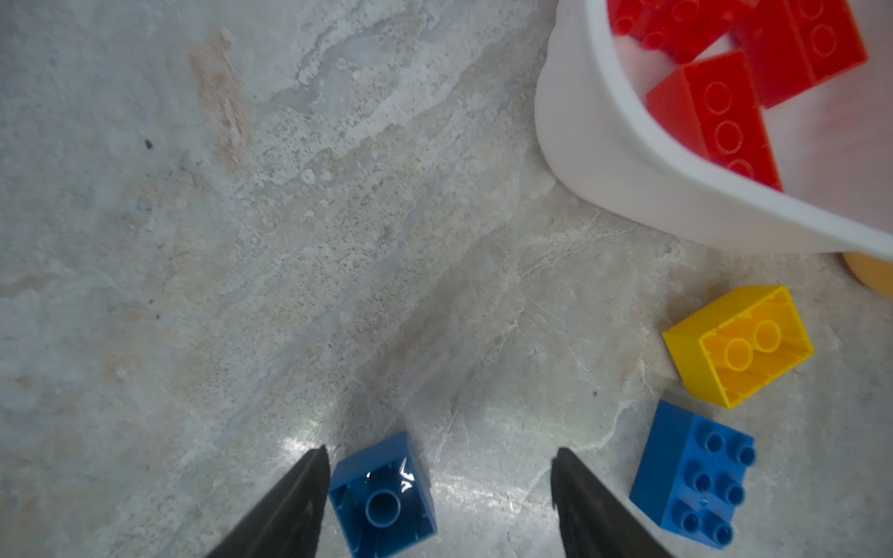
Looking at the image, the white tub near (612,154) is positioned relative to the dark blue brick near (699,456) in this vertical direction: up.
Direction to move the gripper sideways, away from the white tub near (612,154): left.
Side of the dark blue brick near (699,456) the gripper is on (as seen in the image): left
